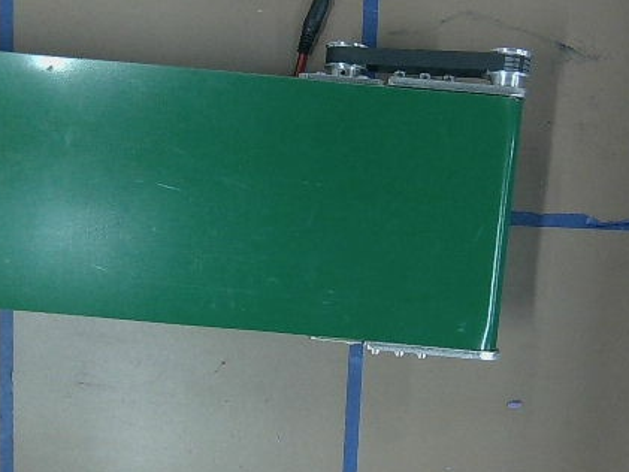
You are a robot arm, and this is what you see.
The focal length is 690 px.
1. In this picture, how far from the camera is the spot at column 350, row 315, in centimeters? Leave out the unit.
40.9
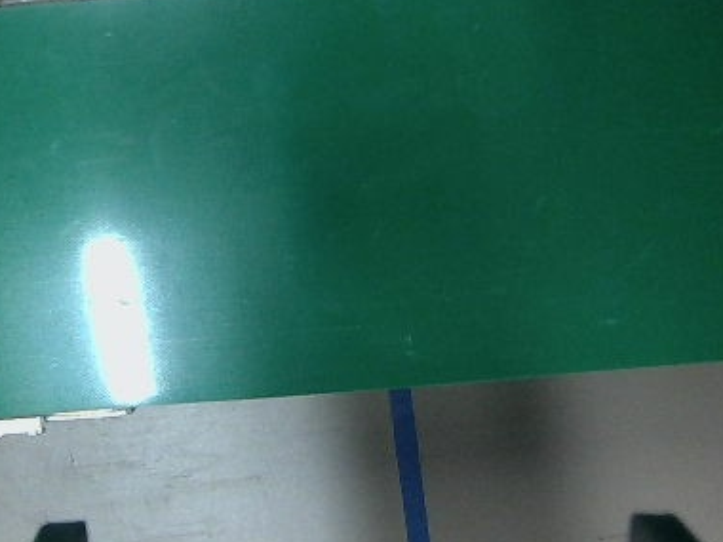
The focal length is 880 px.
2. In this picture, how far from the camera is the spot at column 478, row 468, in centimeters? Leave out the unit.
41.0
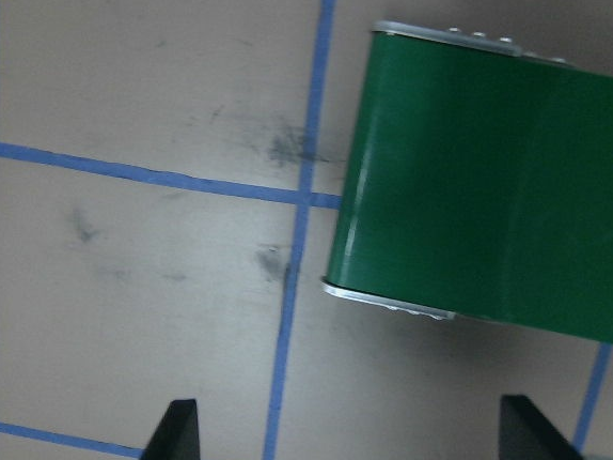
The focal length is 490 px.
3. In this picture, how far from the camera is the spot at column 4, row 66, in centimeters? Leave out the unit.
36.3
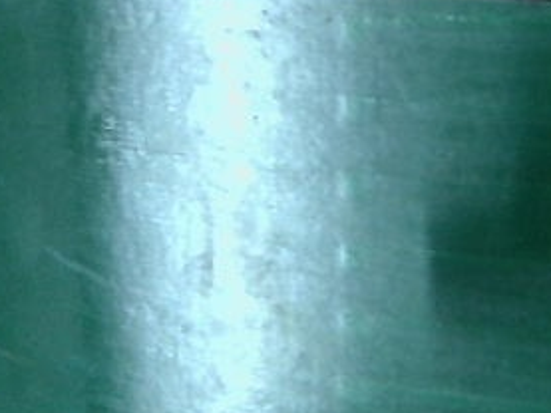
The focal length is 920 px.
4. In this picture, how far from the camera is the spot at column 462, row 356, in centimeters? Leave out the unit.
18.1
